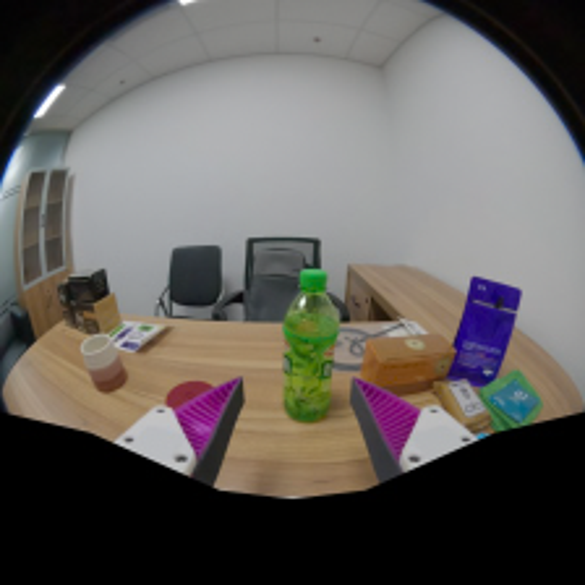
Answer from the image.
Quick check: width of the bottle at (312, 346)? 5.0 cm
Could you work out the distance between the bottle at (312, 346) and the table at (259, 442)? 16.8 cm
distance from camera to the bottle at (312, 346)? 24.3 cm
